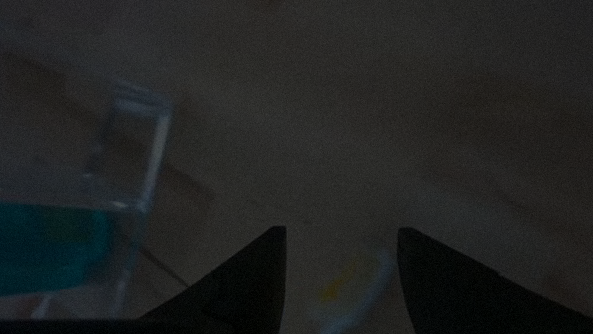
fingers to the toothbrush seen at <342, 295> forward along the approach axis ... 2.3 cm
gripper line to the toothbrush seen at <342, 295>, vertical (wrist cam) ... down: 3.6 cm
